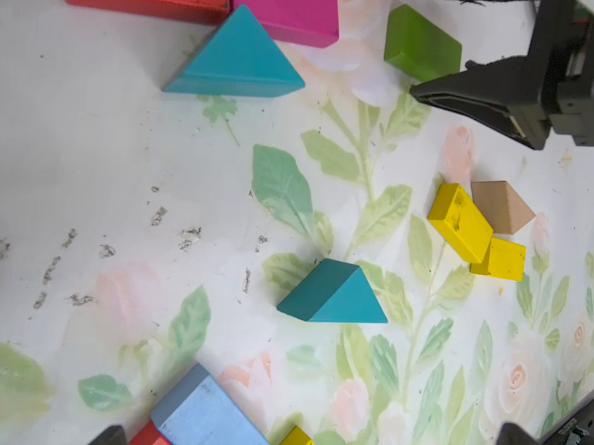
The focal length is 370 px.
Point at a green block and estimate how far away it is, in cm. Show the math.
Position in the image: (420, 41)
Edge pixels: (402, 71), (436, 26)
Size in pixels = √((436 - 402)² + (71 - 26)²) = 56 px
Physical size ≈ 3.7 cm
Depth = focal length × physical size / size in pixels = 370 × 3.7 / 56 = 24.4 cm
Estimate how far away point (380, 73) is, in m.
0.236
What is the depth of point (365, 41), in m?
0.227
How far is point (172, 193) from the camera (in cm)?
16.7
